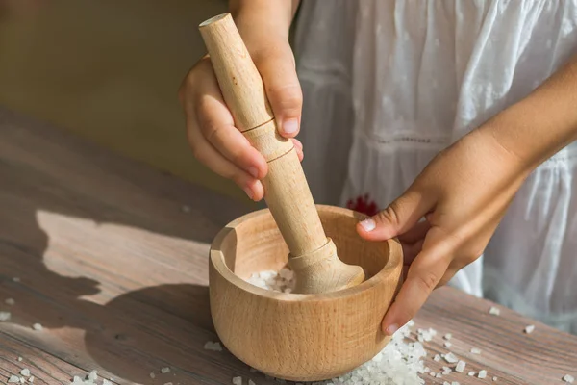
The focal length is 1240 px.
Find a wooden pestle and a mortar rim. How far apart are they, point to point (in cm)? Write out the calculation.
Wooden pestle: pixel (280, 162), depth ≈ 70.1 cm
Mortar rim: pixel (291, 296), depth ≈ 66.1 cm
Difference across the image ≈ 7.3 cm
Depth difference = 70.1 - 66.1 = 4.0 cm
Straight-line distance = sqrt(difference across the image^2 + depth difference^2) = sqrt(7.3^2 + 4.0^2) = 8.3 cm
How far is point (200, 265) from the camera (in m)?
0.823
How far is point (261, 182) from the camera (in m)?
0.707
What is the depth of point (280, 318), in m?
0.661
